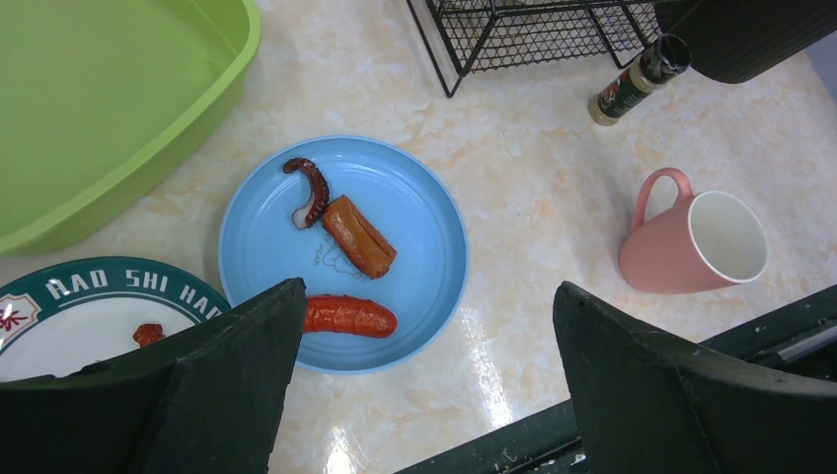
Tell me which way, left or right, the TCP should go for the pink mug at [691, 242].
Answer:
right
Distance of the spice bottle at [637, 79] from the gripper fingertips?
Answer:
39.1 cm
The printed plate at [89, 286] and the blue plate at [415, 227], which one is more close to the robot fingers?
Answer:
the blue plate
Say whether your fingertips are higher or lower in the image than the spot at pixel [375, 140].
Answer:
lower
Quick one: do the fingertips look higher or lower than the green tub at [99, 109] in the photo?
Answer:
lower
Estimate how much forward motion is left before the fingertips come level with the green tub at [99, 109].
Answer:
22.3 cm
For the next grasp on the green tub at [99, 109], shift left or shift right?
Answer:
left
